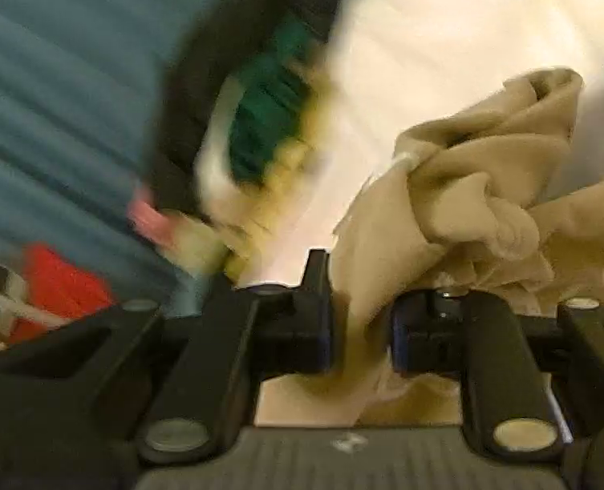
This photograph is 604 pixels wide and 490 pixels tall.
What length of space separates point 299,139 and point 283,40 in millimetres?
201

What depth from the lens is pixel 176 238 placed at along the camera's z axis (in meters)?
1.393

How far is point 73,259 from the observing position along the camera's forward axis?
1.537 m

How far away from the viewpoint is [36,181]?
1.480m

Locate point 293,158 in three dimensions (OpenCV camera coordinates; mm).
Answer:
(-17, -161, 1096)

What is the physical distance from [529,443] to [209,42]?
1.152 meters

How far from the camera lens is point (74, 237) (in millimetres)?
1533

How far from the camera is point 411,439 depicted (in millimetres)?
63

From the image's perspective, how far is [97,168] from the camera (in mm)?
1532

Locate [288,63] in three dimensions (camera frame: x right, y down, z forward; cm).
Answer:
(-2.9, -34.7, 110.7)

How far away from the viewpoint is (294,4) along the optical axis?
109.0cm

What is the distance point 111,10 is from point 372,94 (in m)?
1.194

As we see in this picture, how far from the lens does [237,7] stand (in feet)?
3.581

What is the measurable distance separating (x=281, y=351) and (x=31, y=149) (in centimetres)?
156.6

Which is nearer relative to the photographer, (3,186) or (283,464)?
(283,464)

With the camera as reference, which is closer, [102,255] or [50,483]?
[50,483]

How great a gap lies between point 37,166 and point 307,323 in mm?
1571

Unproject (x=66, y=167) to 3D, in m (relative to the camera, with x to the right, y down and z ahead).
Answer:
(-0.634, -0.186, 1.509)

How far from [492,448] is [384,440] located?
1.2 cm

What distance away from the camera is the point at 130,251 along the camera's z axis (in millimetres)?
1577
